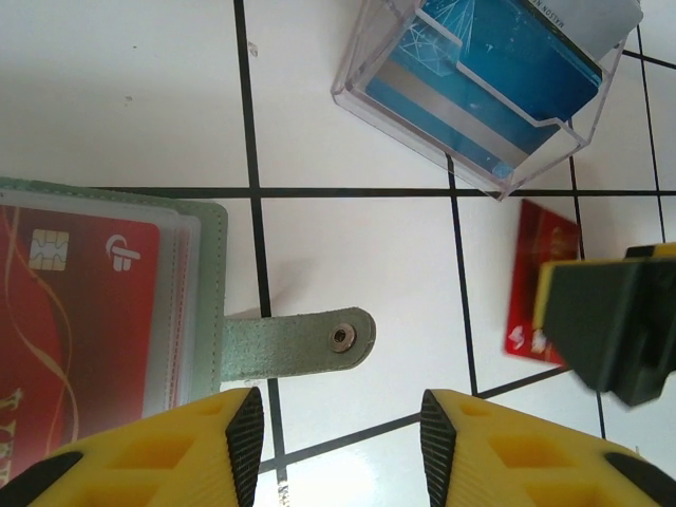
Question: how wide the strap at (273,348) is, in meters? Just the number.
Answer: 0.020

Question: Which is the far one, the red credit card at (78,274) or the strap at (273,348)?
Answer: strap

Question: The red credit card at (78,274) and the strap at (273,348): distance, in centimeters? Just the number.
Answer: 6.6

